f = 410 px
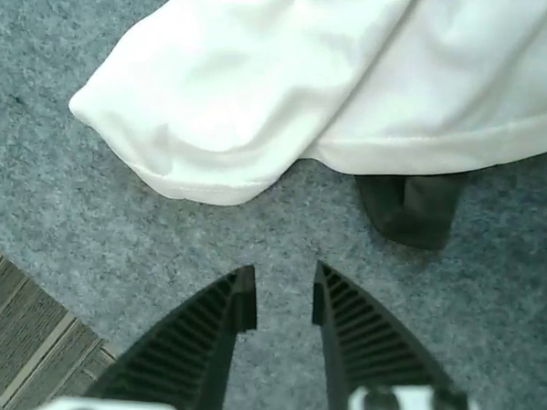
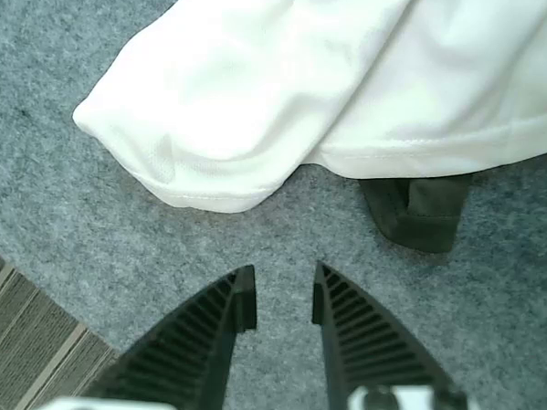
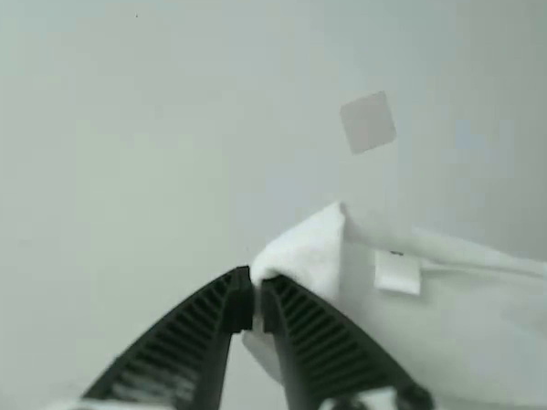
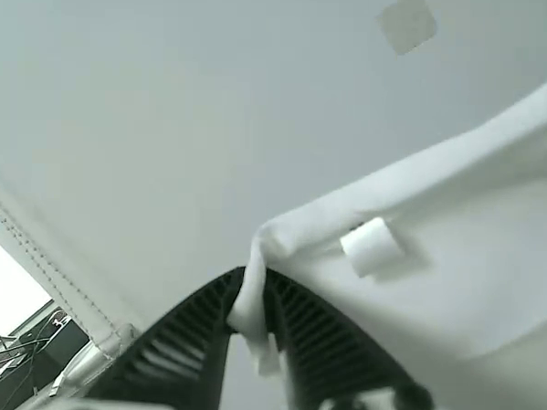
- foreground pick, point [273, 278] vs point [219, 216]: point [273, 278]
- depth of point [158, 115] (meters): 0.51
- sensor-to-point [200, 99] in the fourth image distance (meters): 0.50
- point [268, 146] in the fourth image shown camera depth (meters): 0.51
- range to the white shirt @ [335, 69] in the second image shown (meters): 0.15
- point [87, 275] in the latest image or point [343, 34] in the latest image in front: point [343, 34] in the latest image
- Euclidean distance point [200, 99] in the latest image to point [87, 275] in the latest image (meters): 0.29
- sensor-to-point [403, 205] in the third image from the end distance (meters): 0.19
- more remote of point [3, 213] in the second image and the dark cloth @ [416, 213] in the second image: point [3, 213] in the second image
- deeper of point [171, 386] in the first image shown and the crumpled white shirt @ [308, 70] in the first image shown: crumpled white shirt @ [308, 70] in the first image shown
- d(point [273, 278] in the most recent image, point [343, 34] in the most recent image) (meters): 0.42
